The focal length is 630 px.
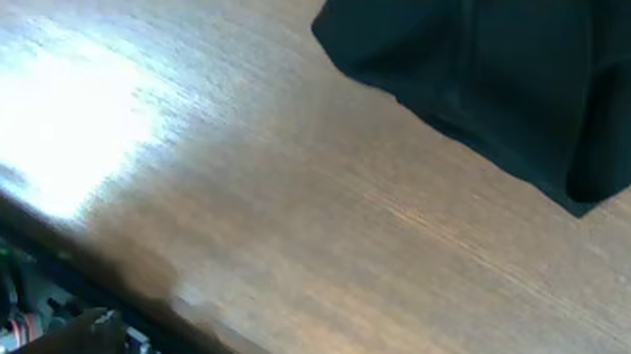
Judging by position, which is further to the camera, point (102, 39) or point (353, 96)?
point (102, 39)

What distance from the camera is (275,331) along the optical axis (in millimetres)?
431

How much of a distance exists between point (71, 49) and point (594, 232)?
0.36 meters

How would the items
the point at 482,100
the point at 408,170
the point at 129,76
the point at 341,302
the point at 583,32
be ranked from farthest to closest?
the point at 129,76
the point at 341,302
the point at 408,170
the point at 482,100
the point at 583,32

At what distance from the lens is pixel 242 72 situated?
40.1cm

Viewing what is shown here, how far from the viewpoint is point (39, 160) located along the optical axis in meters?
0.49

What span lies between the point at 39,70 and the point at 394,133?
263mm

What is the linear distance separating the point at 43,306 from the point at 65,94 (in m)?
0.14

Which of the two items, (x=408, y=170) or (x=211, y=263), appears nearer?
(x=408, y=170)

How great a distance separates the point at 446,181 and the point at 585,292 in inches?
3.85

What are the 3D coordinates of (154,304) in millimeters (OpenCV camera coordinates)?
(-108, 86, 470)

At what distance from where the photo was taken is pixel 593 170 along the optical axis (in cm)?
30.8

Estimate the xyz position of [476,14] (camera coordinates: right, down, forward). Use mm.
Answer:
(82, -84, 312)

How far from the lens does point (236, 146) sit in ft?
1.36

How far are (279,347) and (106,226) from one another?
150mm

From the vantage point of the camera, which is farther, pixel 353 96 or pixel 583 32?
pixel 353 96

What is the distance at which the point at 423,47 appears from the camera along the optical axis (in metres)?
0.33

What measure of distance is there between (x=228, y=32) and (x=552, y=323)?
0.26 meters

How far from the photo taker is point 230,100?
1.343ft

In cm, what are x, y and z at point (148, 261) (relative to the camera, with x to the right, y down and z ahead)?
(-11.1, 5.6, 46.4)

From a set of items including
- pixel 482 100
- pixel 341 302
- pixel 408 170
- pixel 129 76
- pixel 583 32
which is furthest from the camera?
pixel 129 76

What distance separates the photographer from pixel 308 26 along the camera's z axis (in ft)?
1.23

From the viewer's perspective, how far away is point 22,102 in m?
0.48
